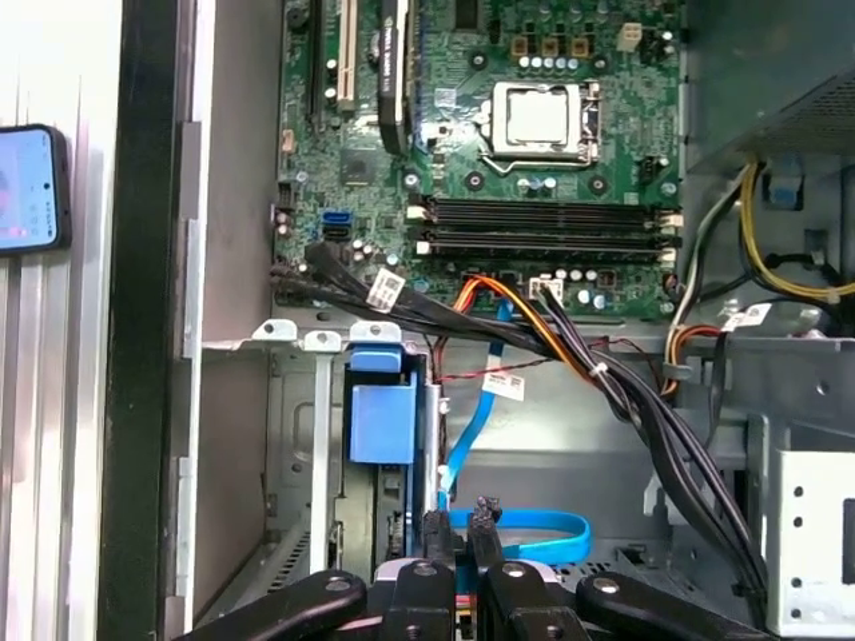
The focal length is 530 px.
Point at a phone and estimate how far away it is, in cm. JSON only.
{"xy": [31, 188], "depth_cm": 32.4}
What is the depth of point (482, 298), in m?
0.317
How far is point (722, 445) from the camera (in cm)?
31.8
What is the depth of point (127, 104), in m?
0.162
